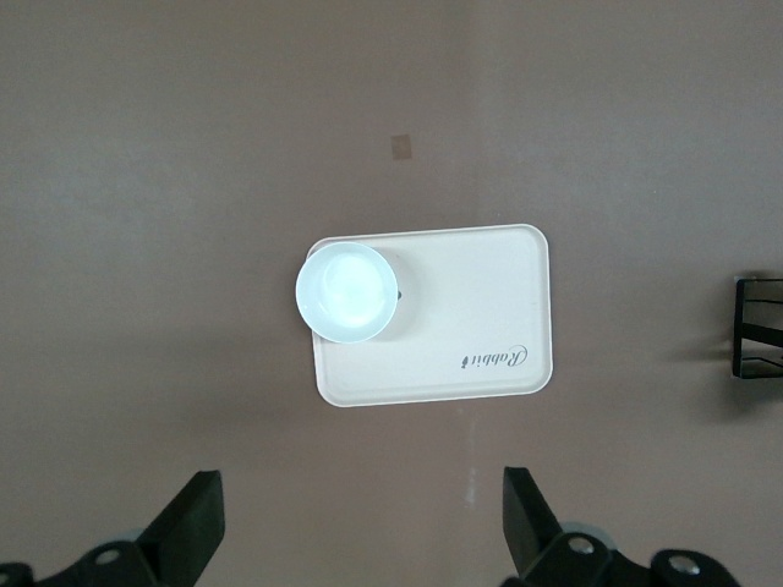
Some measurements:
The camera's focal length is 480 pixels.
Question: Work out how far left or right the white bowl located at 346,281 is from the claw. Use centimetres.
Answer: Measured left/right from the fingertips, the white bowl located at 346,281 sits 5.1 cm left.

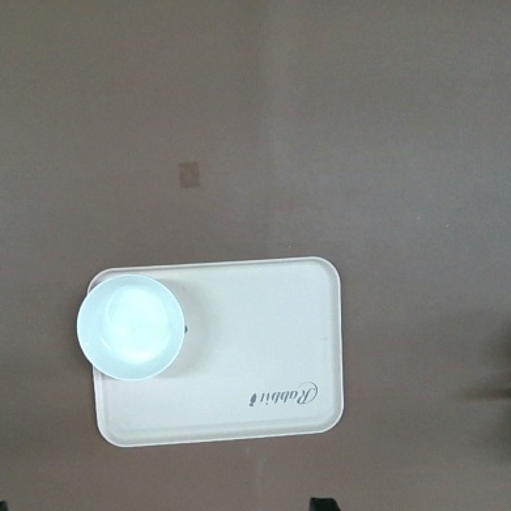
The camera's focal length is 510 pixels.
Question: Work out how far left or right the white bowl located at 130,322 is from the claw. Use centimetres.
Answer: Measured left/right from the fingertips, the white bowl located at 130,322 sits 6.6 cm left.

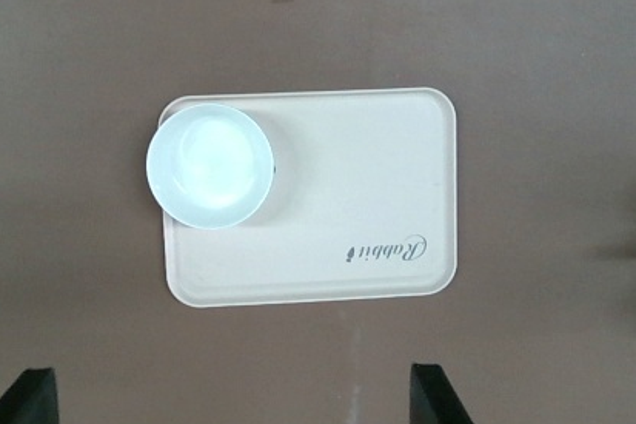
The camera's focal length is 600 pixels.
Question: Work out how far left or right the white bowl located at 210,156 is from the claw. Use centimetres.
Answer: Measured left/right from the fingertips, the white bowl located at 210,156 sits 5.5 cm left.

